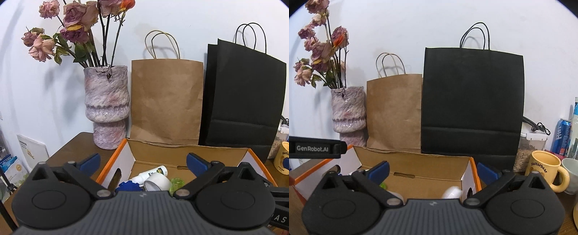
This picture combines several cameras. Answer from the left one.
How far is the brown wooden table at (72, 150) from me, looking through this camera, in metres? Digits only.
0.376
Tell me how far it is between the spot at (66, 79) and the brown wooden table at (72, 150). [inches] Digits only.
11.4
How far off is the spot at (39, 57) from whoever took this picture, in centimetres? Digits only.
21.8
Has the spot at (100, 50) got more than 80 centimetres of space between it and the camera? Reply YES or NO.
NO
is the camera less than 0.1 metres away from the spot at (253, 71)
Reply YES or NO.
NO
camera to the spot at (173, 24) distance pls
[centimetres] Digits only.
33.0
